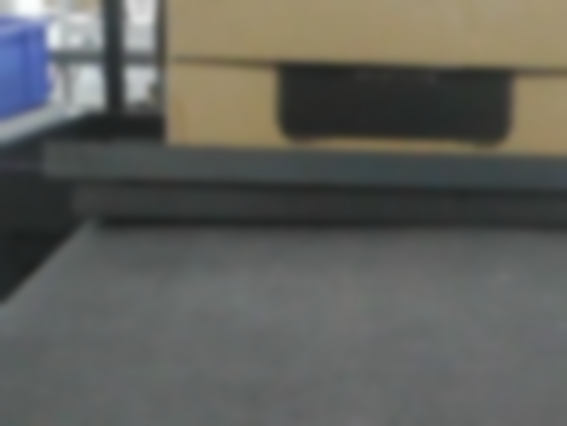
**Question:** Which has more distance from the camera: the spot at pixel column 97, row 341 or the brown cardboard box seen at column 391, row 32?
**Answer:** The brown cardboard box seen at column 391, row 32

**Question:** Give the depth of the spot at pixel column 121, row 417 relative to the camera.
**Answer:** Approximately 525 millimetres

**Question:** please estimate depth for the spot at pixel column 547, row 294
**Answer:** Approximately 727 millimetres

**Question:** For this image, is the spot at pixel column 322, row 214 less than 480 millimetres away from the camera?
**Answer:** No

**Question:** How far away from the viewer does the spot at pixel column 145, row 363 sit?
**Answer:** Approximately 601 millimetres

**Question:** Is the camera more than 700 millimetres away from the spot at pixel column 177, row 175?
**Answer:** Yes

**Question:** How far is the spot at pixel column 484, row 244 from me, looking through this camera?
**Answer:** Approximately 868 millimetres

